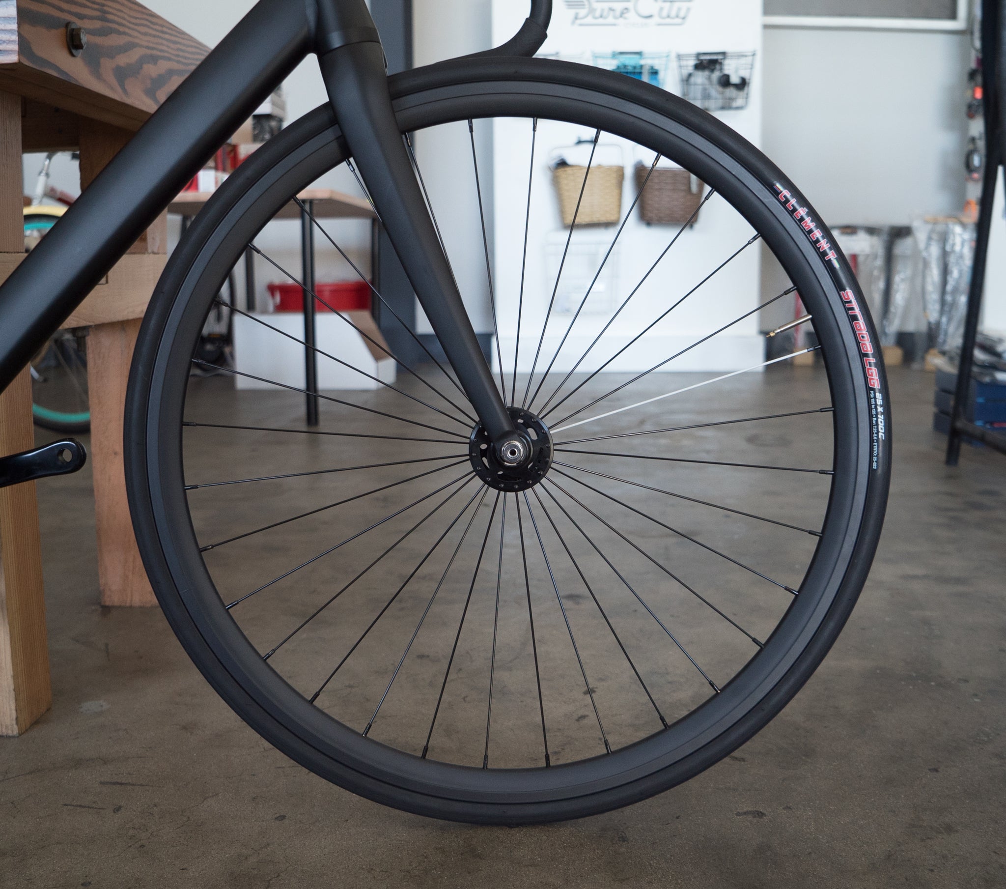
Quick check: width of the black rim at (x=557, y=777)?
Answer:
Roughly 62.3 centimetres.
